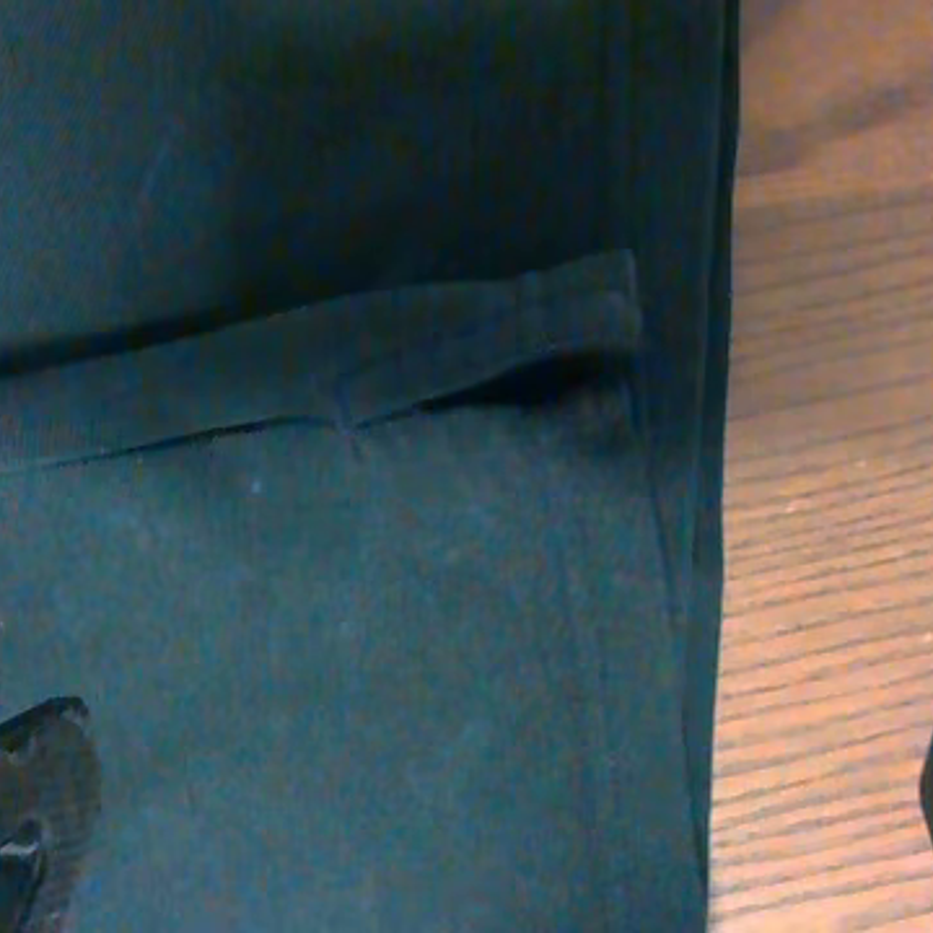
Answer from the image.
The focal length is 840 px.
> lateral/vertical alignment correction for the black cloth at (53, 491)
Reply in plain English.
The end effector points straight at the black cloth after shifting 0.080 metres to the left and 0.006 metres up.
> How far away does the black cloth sit from the point where this was shot? Reply in plain English.
The camera is separated from the black cloth by 0.146 metres.
